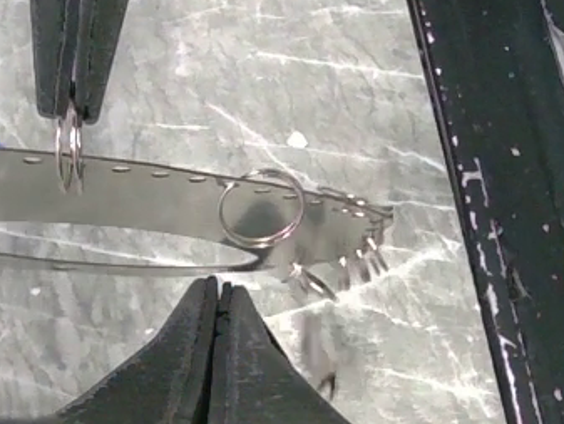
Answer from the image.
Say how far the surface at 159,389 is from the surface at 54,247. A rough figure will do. I get 319mm.
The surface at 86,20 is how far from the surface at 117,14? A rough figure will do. Roughly 6mm in a straight line.
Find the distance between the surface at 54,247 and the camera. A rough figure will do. Depth: 389mm.
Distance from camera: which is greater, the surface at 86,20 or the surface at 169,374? The surface at 86,20 is further away.
